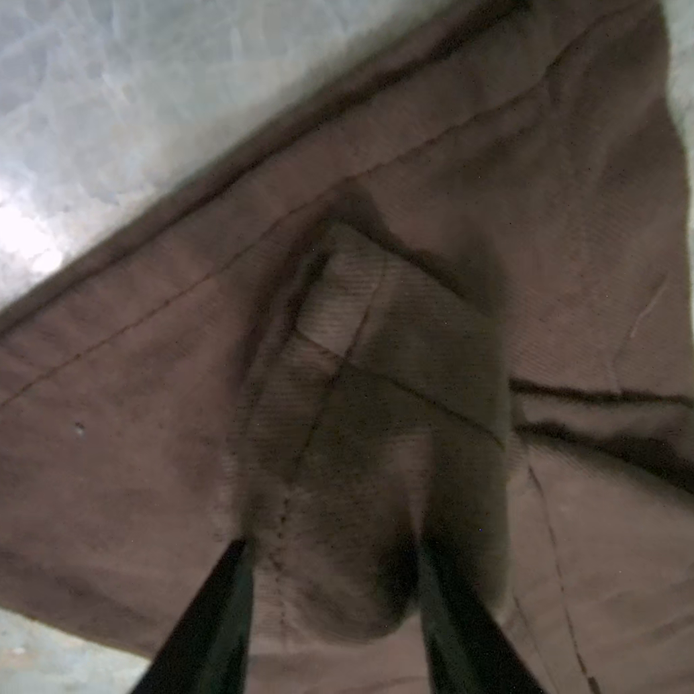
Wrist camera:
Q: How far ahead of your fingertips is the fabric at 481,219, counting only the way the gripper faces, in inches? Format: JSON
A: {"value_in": 1.6}
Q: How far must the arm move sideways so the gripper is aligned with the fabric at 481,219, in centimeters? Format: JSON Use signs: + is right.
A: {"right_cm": 3.5}
